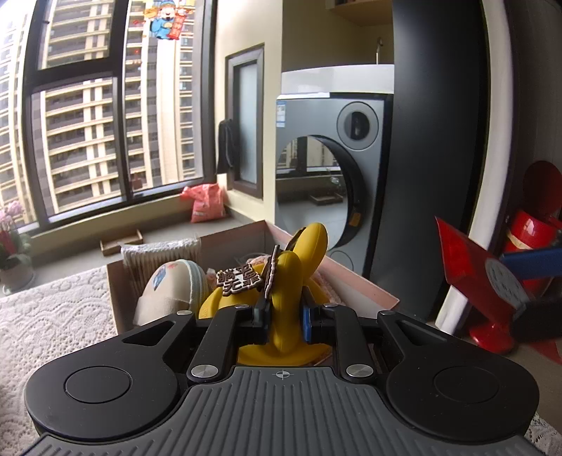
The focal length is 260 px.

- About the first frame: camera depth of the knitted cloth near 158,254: 232 millimeters
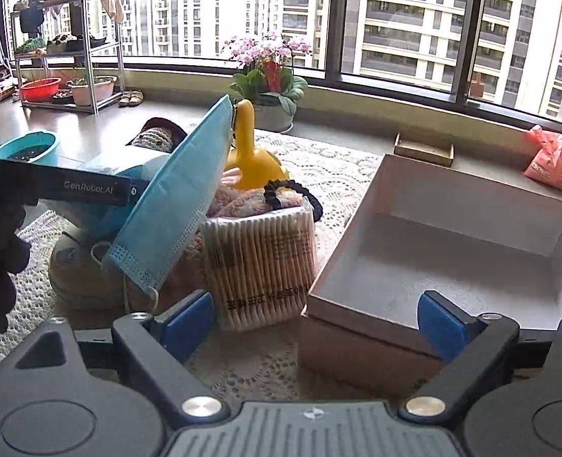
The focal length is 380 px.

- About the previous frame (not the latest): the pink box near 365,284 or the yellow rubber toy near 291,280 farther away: the pink box
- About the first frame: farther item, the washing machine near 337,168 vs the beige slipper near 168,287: the washing machine
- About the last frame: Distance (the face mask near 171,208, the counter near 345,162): 271 millimeters
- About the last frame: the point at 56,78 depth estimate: 2437 millimeters
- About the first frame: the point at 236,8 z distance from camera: 1275 millimeters
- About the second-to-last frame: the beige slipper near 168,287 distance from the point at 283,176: 1132 millimeters
